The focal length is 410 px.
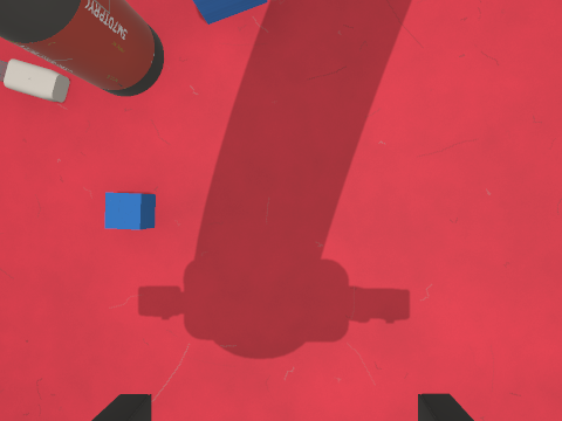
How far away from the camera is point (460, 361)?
0.25 m

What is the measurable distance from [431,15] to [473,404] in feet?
0.78

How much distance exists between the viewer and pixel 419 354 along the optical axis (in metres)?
0.25

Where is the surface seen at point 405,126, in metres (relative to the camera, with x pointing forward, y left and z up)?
(0.247, -0.076, 0.051)

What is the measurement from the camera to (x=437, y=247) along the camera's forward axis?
24.6 centimetres

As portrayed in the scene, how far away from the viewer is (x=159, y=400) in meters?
0.27

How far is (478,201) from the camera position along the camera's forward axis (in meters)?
0.24

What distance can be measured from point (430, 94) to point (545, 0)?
0.09 m

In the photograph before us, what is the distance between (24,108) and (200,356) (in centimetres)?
19.4

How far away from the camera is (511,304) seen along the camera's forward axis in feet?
0.80

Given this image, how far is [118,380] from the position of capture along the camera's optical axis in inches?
10.57

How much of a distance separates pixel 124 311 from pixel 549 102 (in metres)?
0.29

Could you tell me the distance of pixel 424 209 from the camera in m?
0.25

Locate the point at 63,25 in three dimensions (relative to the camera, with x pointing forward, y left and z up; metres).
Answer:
(0.175, 0.089, 0.077)

